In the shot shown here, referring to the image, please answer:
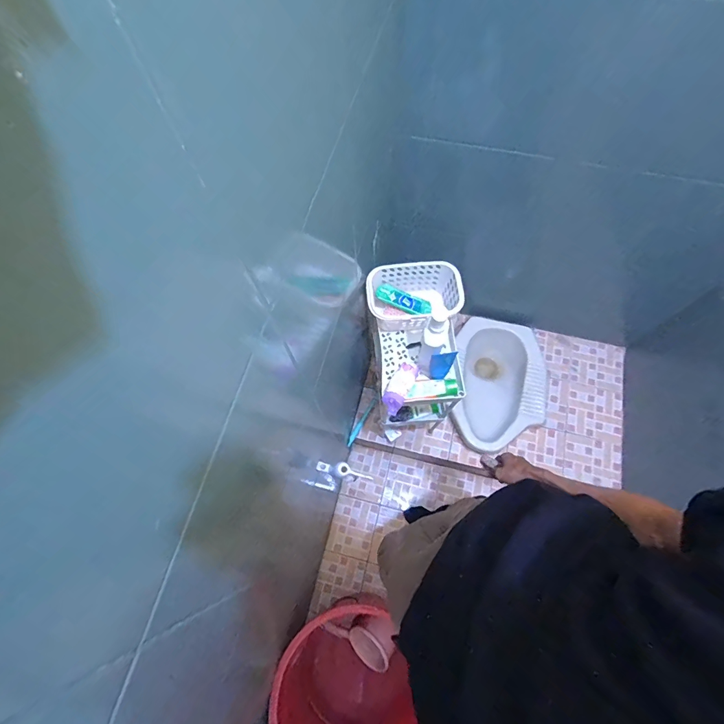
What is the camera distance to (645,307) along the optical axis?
4.425ft

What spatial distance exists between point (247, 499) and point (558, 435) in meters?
1.173

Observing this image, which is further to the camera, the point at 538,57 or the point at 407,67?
the point at 407,67

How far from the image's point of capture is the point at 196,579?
3.667 feet

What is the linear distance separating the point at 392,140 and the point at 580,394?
1.134m

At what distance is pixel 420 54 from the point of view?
81.8 cm

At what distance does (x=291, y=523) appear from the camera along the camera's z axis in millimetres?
1400

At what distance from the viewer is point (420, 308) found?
101.3 centimetres

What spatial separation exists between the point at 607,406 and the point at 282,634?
55.65 inches

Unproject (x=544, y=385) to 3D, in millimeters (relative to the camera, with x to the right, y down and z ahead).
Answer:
(714, 94, 1456)

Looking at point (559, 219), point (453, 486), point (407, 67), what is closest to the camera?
point (407, 67)

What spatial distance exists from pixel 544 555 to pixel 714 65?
3.073ft

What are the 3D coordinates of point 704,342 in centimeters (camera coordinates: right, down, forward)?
(124.0, -6.8, 134.2)

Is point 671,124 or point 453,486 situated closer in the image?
point 671,124

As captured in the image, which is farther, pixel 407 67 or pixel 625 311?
pixel 625 311

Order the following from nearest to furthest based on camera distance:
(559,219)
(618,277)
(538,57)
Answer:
(538,57)
(559,219)
(618,277)

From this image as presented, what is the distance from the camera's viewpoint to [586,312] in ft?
4.866

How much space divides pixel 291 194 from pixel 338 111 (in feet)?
0.776

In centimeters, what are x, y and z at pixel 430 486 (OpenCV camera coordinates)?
(27.6, 49.4, 148.3)

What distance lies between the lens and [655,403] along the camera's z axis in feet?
4.705

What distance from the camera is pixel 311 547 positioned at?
140.9 cm

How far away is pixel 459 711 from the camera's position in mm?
366

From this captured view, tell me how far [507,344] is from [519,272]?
0.943ft
